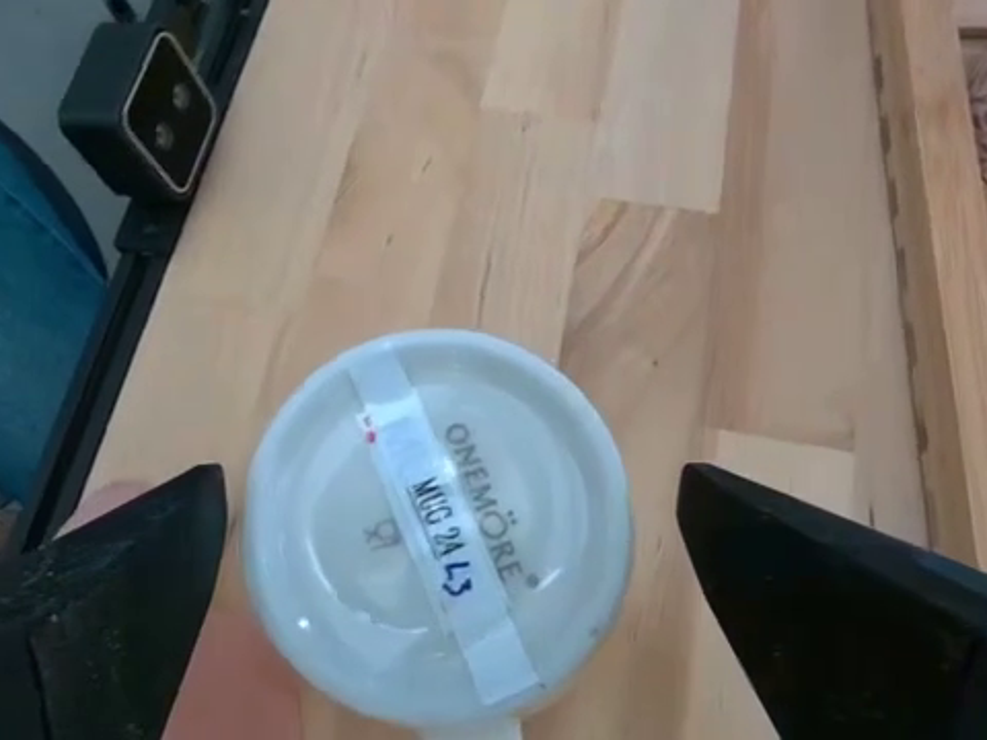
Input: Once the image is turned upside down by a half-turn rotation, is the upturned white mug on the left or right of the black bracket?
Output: left
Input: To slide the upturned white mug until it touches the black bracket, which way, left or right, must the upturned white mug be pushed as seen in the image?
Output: left
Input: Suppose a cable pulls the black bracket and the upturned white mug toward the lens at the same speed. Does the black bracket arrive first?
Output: no
